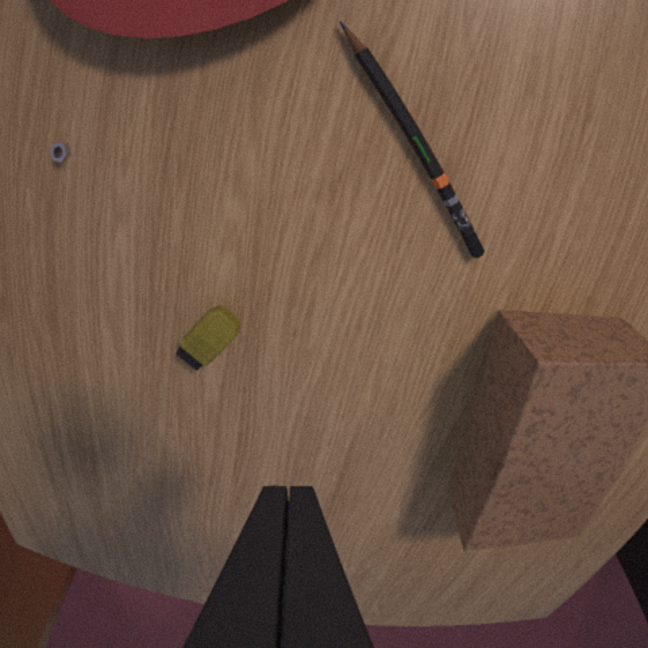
What's the forward offset of the plug at pixel [208, 336] from the fingertips along the tool axis?
A) 64 mm B) 36 mm C) 114 mm D) 20 mm
Answer: C)
The gripper tips — how far from the nut at pixel [56, 151]?
A) 101 mm B) 200 mm
Answer: B)
In the image from the wrist camera, what shift lines the gripper up on the pencil at pixel [416, 142]?
A) 52 mm left, 83 mm up B) 52 mm left, 83 mm down C) 52 mm right, 83 mm down D) 52 mm right, 83 mm up
Answer: D)
